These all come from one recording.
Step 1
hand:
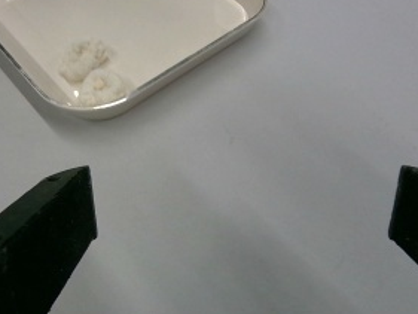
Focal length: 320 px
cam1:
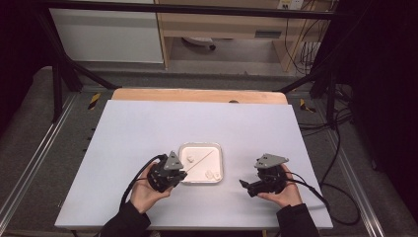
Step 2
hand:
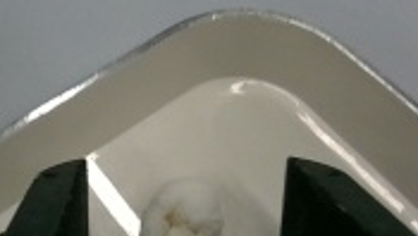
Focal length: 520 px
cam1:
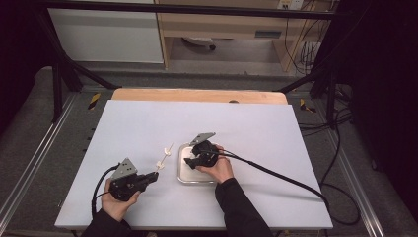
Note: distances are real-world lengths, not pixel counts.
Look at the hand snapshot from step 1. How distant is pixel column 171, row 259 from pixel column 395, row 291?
97 millimetres
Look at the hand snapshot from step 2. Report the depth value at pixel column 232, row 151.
130 millimetres
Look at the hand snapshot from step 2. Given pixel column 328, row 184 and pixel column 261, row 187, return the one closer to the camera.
pixel column 328, row 184
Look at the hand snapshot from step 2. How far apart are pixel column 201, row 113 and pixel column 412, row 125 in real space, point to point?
48 millimetres
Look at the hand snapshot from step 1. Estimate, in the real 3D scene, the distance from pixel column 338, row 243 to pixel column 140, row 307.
91 millimetres
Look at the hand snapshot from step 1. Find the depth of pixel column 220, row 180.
158 millimetres
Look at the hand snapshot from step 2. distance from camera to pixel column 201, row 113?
135 millimetres
